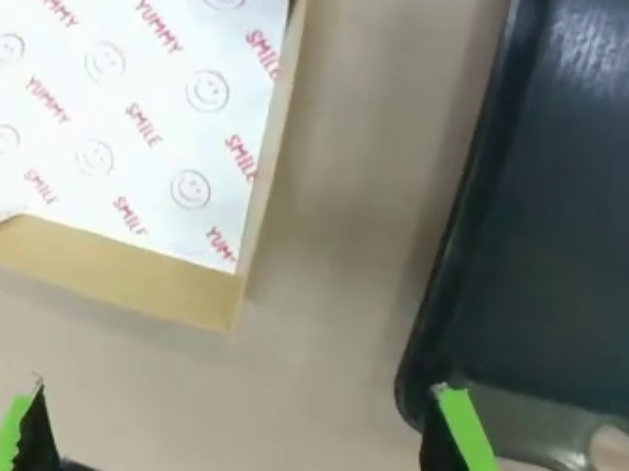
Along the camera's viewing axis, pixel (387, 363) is 30.0 centimeters out.
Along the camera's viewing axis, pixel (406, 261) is 28.2 centimeters out.
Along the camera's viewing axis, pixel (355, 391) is 30.9 centimeters out.
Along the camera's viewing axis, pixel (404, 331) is 29.4 centimeters out.
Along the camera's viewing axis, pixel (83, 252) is 29.2 centimeters out.
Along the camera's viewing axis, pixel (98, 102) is 27.2 centimeters out.
